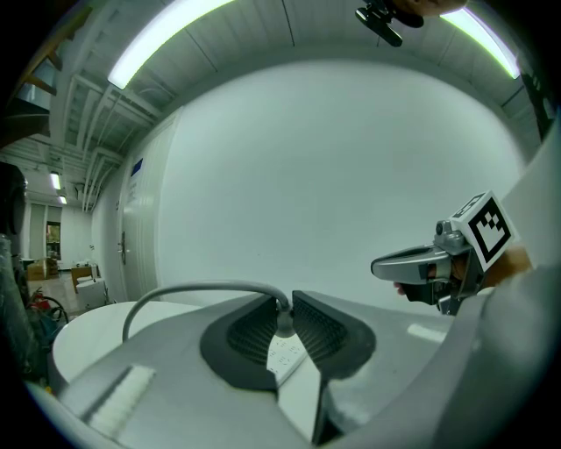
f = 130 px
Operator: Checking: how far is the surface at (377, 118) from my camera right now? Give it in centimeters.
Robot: about 37.9 centimeters
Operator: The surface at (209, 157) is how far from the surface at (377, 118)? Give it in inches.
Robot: about 30.0 inches
